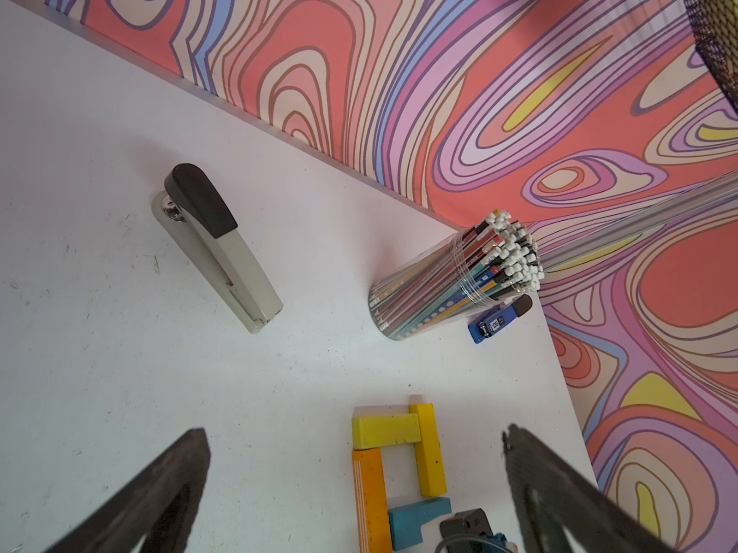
I'd like the distance from the camera to the surface at (472, 126). Answer in inches.
=> 18.7 inches
Is the surface at (336, 281) set back farther from the camera than the surface at (567, 369)? Reply YES or NO.
=> NO
Is it more than 39 inches from the camera to the surface at (571, 125)? Reply YES or NO.
=> NO
Please compare the surface at (256, 404) and the surface at (621, 206) and say which is nearer to the camera.
=> the surface at (256, 404)
